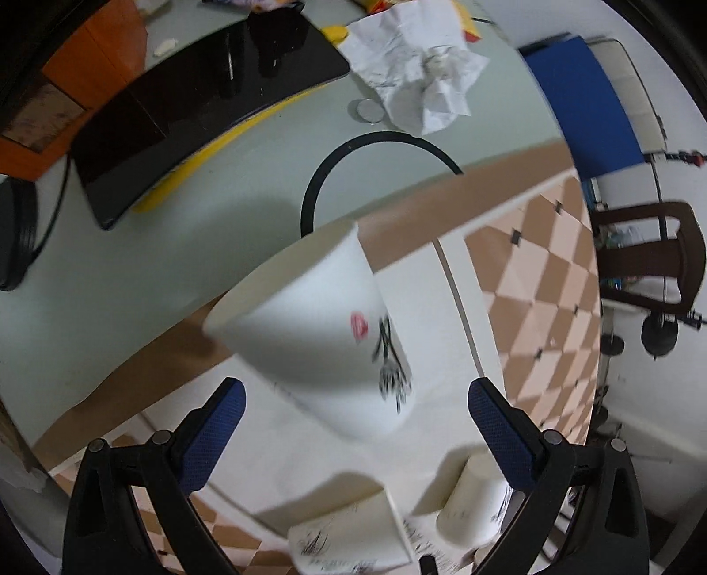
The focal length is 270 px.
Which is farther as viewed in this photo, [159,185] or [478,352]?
[478,352]

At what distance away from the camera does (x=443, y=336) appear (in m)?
0.162

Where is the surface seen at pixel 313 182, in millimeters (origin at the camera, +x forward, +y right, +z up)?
(122, -20, 56)

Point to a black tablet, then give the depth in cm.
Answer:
[199, 101], 8.0 cm

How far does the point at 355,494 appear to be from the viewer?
0.169 meters

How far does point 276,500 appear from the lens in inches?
5.90

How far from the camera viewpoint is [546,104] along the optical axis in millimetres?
163

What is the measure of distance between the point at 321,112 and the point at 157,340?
144 mm

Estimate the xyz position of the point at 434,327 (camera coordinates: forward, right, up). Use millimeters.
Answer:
(158, 47, -17)

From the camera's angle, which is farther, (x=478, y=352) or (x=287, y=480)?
(x=478, y=352)

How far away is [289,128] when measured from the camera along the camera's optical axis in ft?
0.369

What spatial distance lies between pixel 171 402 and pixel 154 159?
0.407 ft

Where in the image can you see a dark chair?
[650, 261]

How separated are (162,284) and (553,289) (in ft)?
0.929

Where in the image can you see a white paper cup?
[318,326]

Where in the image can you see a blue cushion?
(583, 106)

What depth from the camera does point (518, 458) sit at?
0.205 ft

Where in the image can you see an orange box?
[65,84]

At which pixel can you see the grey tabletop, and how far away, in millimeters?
[132,274], 102 millimeters

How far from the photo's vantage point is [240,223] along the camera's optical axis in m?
0.116

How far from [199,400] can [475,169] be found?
215 millimetres

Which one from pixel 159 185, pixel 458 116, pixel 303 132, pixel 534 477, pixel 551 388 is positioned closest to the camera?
pixel 534 477

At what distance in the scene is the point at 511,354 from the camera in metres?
0.188
